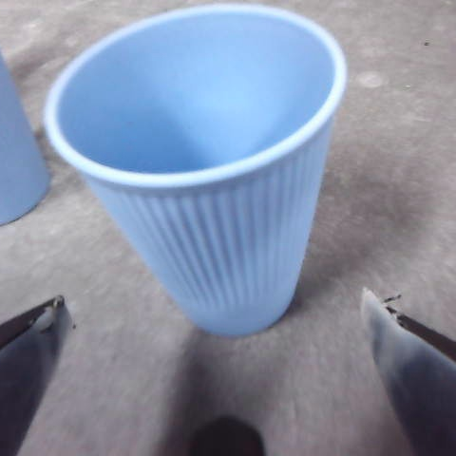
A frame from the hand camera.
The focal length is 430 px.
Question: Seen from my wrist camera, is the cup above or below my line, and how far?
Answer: Up 4.7 cm

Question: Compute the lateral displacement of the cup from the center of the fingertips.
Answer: Left 0.4 cm

